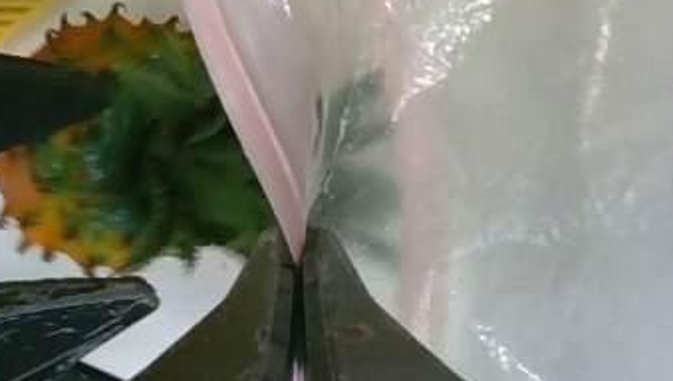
which farther the point at [243, 368] vs the point at [409, 58]: The point at [409, 58]
depth order the point at [290, 288] vs the point at [419, 193] - farther: The point at [419, 193]
the point at [455, 10] z-depth: 313 mm
the point at [112, 18] depth value: 310 mm
the point at [157, 92] depth (from camera): 285 mm
range the point at [243, 368] to the point at [112, 18]: 250 mm
real distance the point at [290, 288] to the point at [455, 10]: 220 mm
3D dist the point at [157, 92] to the point at [409, 58]: 94 mm
